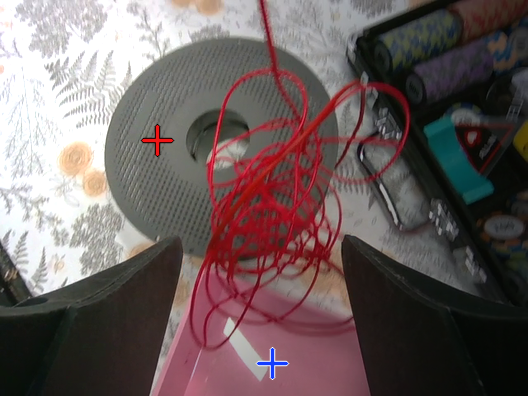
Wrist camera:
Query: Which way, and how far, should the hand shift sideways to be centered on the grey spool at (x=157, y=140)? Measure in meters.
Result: Left by 0.091 meters.
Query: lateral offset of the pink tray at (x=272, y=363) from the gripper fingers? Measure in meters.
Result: Right by 0.009 meters.
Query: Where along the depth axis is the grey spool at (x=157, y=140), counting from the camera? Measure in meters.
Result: 0.276 meters.
